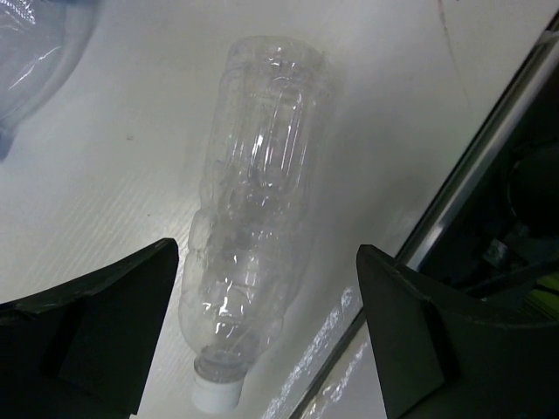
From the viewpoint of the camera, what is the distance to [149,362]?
0.409ft

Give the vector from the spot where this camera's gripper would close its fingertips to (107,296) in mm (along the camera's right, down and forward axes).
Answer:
(-41, 6, -57)

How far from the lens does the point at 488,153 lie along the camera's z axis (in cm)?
23.5

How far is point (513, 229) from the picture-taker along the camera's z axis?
0.752 feet

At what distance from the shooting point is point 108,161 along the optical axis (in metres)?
0.226

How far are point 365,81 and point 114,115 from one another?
169mm

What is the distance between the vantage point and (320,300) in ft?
0.781

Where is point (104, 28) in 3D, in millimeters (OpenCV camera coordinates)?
(-115, -121, 222)

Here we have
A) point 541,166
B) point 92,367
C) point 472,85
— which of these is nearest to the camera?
point 92,367

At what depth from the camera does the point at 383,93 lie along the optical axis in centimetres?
23.4

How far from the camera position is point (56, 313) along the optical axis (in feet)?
0.237

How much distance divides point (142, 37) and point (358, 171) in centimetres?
16.9

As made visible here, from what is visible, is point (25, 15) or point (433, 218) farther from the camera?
point (433, 218)

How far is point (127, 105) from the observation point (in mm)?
225

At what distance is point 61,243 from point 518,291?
31.0 centimetres

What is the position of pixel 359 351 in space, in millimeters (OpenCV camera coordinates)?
(56, 97, 239)

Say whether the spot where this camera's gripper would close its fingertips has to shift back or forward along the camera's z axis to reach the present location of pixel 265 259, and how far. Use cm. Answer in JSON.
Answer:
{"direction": "forward", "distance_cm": 8.5}

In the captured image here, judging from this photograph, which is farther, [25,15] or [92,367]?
[25,15]

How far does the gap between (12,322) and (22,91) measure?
223 millimetres

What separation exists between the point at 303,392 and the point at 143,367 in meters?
0.156

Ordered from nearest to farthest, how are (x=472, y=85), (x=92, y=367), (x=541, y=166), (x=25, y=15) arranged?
(x=92, y=367) < (x=25, y=15) < (x=541, y=166) < (x=472, y=85)

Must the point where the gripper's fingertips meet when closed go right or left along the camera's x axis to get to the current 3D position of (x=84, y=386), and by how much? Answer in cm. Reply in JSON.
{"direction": "left", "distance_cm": 4.1}

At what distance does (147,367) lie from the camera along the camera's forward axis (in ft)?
0.399

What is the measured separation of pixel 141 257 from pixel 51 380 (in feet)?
0.173

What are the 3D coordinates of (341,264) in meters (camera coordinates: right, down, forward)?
(0.043, 0.036, 0.238)

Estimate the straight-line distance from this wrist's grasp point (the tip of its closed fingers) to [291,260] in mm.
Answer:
89

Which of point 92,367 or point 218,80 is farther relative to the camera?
point 218,80
